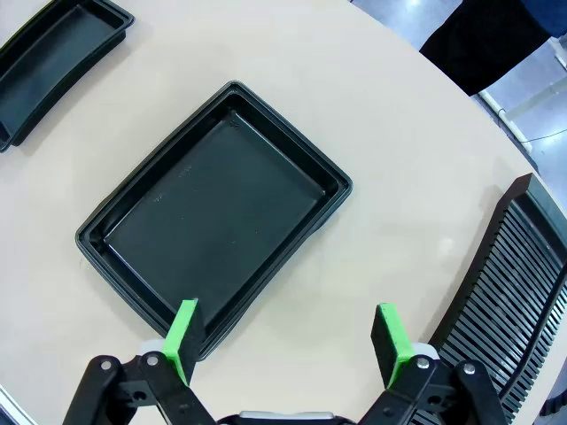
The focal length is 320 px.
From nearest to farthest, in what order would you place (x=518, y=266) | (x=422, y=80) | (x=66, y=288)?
(x=66, y=288) → (x=518, y=266) → (x=422, y=80)

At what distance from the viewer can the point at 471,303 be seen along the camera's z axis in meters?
0.265

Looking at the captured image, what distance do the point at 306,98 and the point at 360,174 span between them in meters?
0.090

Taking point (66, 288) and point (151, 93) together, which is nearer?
point (66, 288)

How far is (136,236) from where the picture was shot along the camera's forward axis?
0.806ft

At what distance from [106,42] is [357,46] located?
270 millimetres

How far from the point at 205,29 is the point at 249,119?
0.127 meters

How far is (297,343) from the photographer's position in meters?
0.256

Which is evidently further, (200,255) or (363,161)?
(363,161)

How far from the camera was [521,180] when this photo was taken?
293mm

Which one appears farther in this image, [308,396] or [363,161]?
[363,161]

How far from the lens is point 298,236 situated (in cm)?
24.2

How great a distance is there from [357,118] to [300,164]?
0.083 m

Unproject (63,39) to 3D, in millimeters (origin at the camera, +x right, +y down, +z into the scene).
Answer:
(-258, -212, 261)

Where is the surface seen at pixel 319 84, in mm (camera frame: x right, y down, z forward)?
(35, -137, 298)

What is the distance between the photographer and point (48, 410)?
0.204m

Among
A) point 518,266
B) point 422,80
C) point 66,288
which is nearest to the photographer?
point 66,288

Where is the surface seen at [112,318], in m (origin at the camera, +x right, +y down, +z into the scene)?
(-0.146, 0.083, 0.234)

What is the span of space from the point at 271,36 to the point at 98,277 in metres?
0.292

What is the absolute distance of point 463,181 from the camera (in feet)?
1.013

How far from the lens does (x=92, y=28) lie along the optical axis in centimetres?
26.8

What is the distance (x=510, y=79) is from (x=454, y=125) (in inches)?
72.07

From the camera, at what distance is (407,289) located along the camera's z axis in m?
0.279
